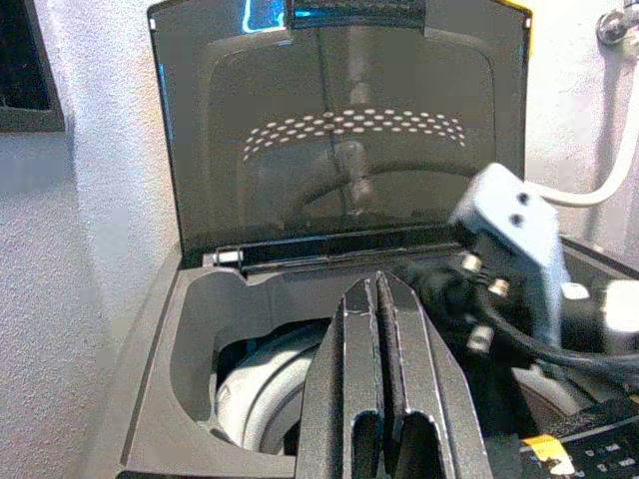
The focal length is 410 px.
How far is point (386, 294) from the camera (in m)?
0.092
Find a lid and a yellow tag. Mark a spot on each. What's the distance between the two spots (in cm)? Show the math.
Lid: pixel (320, 117), depth ~ 46.0 cm
Yellow tag: pixel (546, 446), depth ~ 20.5 cm
Offset across the image ~ 27.1 cm
Depth offset = 46.0 - 20.5 = 25.5 cm
Total distance = sqrt(offset across the image**2 + depth offset**2) = sqrt(27.1**2 + 25.5**2) = 37.2 cm
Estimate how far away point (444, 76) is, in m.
0.476
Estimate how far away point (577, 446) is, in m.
0.205
